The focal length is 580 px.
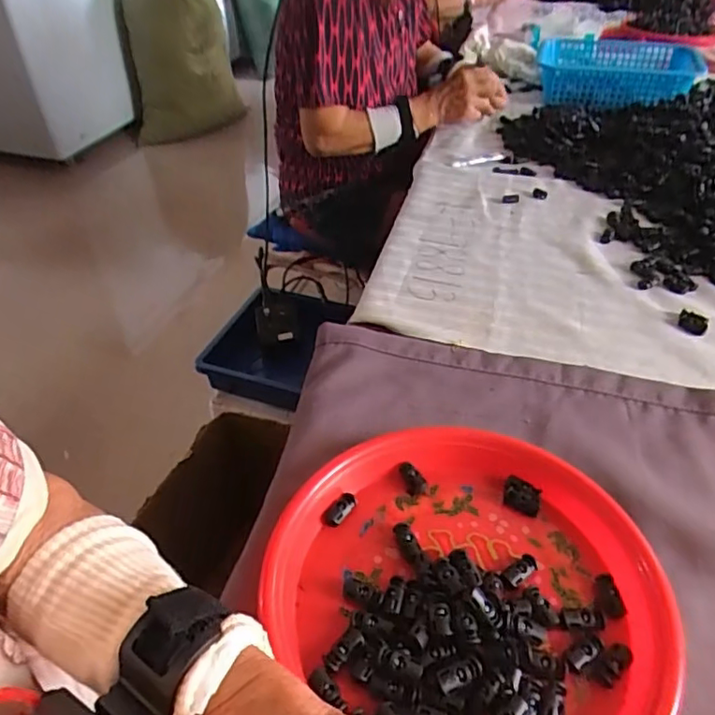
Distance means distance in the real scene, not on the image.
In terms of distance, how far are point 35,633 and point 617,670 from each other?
1.073 ft

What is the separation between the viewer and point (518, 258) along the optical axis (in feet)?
2.358

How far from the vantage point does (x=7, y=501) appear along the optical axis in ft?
0.898

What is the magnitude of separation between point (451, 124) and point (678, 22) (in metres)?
1.016

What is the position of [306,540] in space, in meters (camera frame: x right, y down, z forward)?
(-0.037, 0.134, 0.421)

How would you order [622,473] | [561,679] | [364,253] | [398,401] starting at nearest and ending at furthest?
[561,679] → [622,473] → [398,401] → [364,253]

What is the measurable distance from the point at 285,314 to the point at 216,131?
1.537 meters

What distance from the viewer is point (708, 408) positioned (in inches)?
20.11

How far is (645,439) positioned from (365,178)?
73.1cm

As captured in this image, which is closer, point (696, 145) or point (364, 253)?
point (696, 145)

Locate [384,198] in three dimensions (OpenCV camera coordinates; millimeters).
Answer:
(50, -297, 1080)

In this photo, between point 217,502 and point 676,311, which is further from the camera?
point 217,502

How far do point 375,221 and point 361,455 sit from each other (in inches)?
29.01

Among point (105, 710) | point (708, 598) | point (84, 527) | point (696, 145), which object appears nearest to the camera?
point (105, 710)

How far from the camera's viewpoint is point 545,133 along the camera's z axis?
0.996m

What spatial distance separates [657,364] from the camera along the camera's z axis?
56.7 centimetres

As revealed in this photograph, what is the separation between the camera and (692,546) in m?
0.419

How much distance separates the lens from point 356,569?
40.7 centimetres

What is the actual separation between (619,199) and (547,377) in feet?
1.327

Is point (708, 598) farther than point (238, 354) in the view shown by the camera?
No

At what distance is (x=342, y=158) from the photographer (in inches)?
40.74

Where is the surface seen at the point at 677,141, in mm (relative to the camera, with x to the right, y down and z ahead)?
(460, -310, 829)

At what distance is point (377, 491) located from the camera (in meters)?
0.452
